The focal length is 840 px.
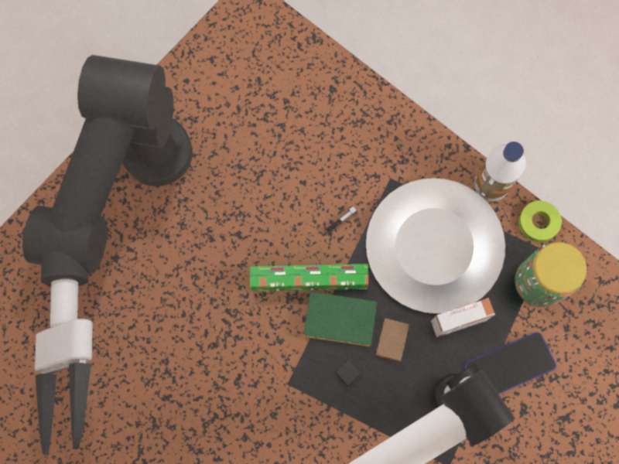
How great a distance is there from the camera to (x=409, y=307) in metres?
1.42

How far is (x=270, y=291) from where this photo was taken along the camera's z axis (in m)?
1.45

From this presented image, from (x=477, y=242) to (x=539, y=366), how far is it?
23.4cm

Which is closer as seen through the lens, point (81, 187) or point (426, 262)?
point (81, 187)

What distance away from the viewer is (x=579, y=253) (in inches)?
52.02

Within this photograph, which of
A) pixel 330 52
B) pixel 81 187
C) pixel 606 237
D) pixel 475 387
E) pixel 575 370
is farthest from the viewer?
pixel 606 237

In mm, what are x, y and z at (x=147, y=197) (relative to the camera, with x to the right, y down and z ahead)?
(-289, -61, 1497)

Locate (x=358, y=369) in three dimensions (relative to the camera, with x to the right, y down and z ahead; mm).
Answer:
(83, 232, 1418)

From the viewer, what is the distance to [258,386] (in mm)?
1415

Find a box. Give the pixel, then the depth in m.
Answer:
(309,278), 1.409 m

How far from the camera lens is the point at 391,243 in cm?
146.1

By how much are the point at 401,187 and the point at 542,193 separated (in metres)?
0.94

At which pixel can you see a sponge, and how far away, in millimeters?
(340,319), 1412 millimeters

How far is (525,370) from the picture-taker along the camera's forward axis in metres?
1.40

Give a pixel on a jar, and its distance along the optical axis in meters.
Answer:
(551, 274), 1.314 meters

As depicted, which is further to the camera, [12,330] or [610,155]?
[610,155]

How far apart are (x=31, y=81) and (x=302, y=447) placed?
1495mm

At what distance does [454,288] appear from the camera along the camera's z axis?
56.64 inches

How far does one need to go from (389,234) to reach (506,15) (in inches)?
47.75

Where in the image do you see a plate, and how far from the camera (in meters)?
(436, 245), 1.461 meters

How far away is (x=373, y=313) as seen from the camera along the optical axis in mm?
1413
